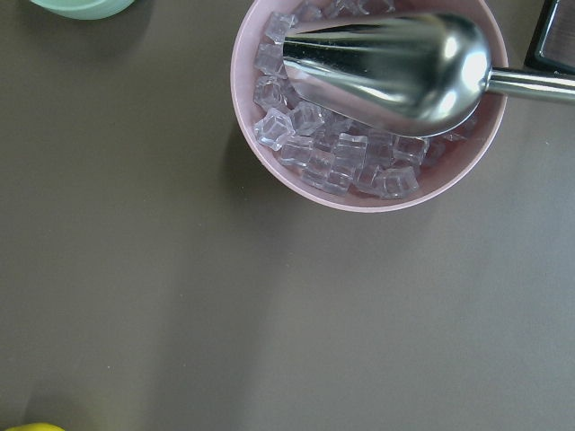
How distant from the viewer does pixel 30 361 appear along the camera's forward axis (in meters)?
0.39

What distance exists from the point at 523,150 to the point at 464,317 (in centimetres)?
16.4

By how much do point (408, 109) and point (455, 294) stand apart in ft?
0.59

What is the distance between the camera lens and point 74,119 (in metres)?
0.40

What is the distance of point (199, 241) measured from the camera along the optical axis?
387 millimetres

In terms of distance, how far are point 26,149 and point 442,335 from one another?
427 mm

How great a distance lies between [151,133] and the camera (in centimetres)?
39.4

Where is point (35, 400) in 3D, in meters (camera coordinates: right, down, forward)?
(-0.235, 0.173, 0.383)

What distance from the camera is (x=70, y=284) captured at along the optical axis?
0.39 m

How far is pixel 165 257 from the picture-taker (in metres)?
0.39

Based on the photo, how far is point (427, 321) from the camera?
0.38 m

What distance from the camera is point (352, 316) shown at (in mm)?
380

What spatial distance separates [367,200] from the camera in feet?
1.05

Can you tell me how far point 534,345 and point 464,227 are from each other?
0.402 feet

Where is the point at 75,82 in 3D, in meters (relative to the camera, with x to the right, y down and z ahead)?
(-0.205, -0.127, 0.398)

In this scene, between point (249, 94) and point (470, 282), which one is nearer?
point (249, 94)

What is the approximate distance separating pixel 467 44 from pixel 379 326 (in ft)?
0.79

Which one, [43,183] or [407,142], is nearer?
[407,142]

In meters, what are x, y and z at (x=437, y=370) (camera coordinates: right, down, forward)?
(0.135, 0.141, 0.375)

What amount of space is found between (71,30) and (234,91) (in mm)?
221

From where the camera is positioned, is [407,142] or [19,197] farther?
[19,197]
